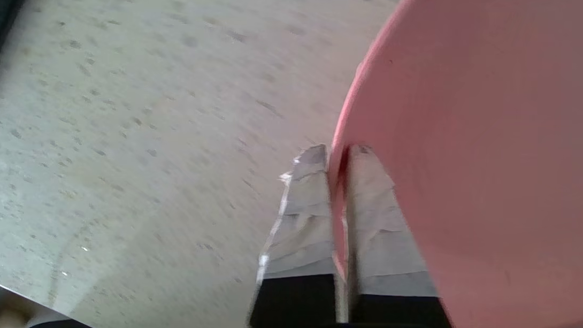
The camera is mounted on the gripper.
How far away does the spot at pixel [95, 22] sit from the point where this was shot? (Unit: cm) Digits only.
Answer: 14.8
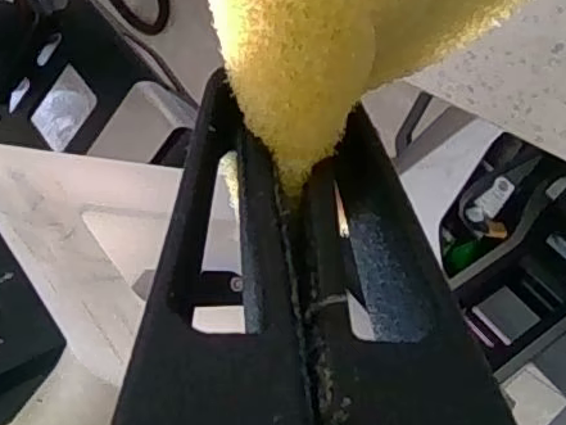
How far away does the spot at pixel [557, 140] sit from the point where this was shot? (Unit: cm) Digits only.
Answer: 36.3
